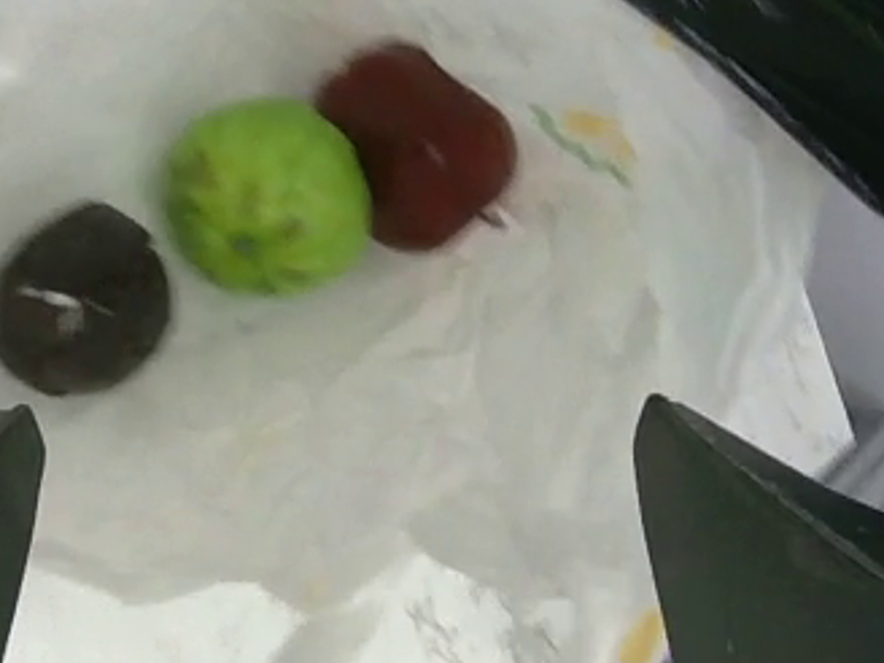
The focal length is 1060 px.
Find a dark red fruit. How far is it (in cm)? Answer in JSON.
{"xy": [416, 144], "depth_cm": 40.2}
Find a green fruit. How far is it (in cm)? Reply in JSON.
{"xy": [268, 195], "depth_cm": 36.5}
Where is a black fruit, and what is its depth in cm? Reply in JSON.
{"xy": [82, 297], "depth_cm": 32.9}
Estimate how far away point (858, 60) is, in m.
0.197
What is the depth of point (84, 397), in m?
0.374
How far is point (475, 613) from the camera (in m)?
0.471
